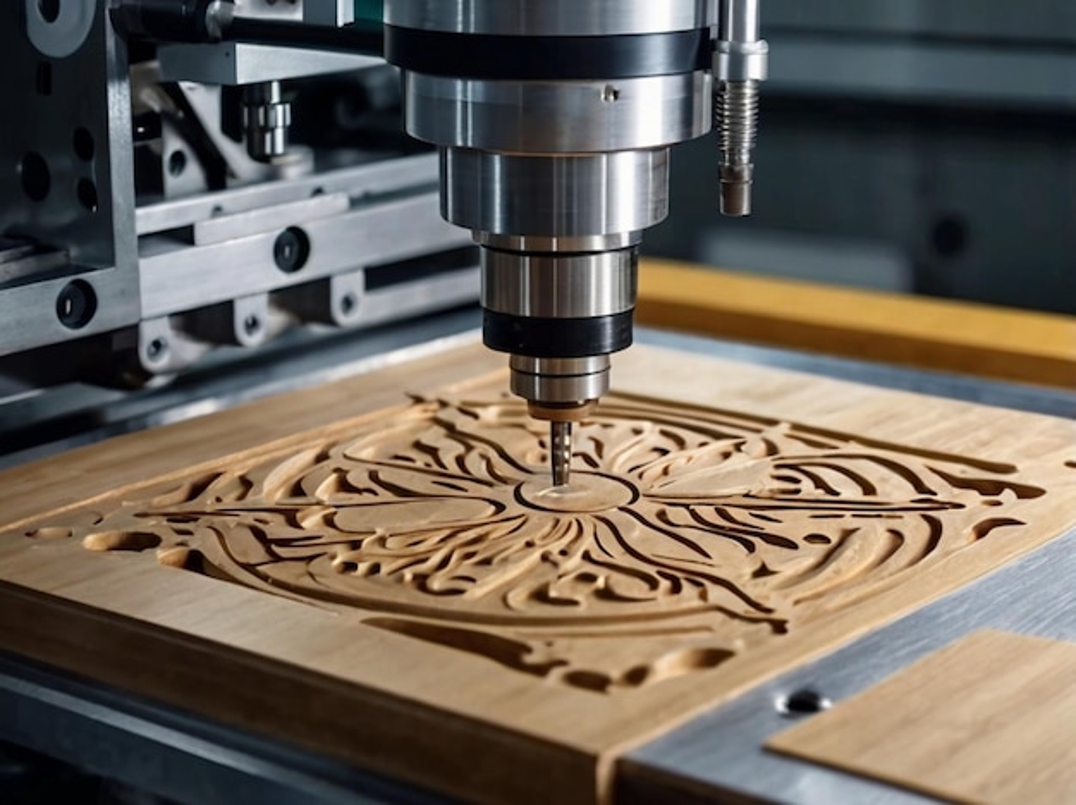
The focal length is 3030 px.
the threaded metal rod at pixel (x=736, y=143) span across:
0.4 inches.
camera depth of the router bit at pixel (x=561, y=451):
34.6 inches.
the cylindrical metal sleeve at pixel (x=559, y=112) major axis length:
3.2 inches.
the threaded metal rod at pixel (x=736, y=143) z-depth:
33.1 inches.
